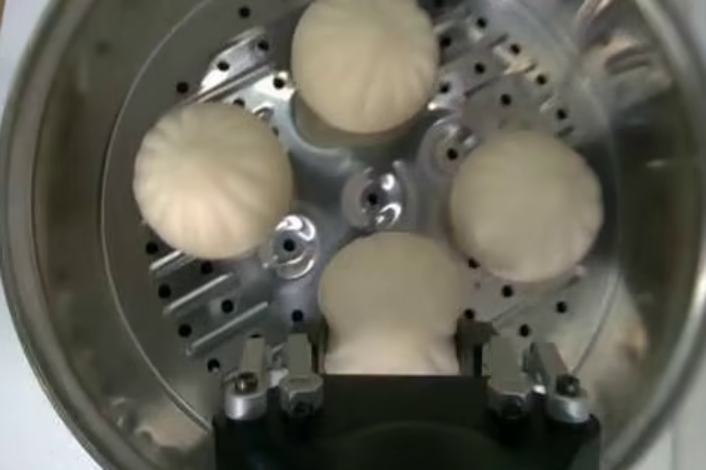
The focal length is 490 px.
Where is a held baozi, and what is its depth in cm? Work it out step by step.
Pixel: (392, 286)
Edges: (319, 303), (463, 303)
Size in pixels = 463 - 319 = 144 px
Real size ~ 6.8 cm
Distance from the camera = focal length * real size / size in pixels = 490 * 6.8 / 144 = 23.1 cm
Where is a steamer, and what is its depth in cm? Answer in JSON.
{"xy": [52, 236], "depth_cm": 20.4}
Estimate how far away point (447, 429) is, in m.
0.138
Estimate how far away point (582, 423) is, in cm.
14.6
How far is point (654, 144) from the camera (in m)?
0.224
